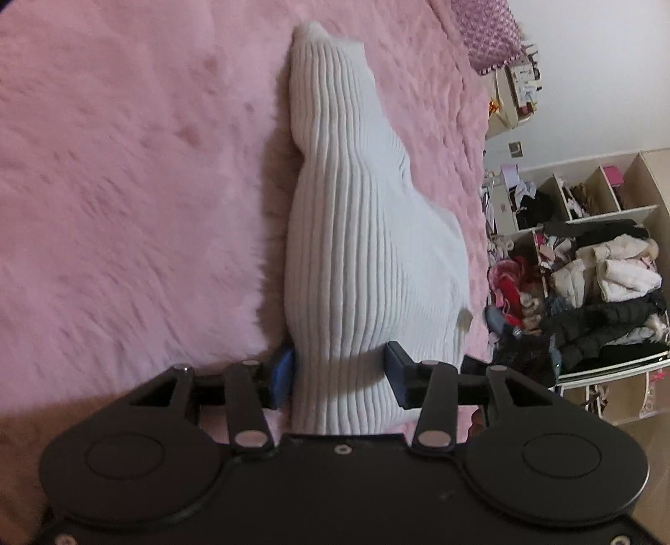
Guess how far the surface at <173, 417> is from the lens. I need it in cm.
around 6.3 cm
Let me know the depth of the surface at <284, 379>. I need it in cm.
around 11.4 cm
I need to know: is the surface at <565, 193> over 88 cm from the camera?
yes
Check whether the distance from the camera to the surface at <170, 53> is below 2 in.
no
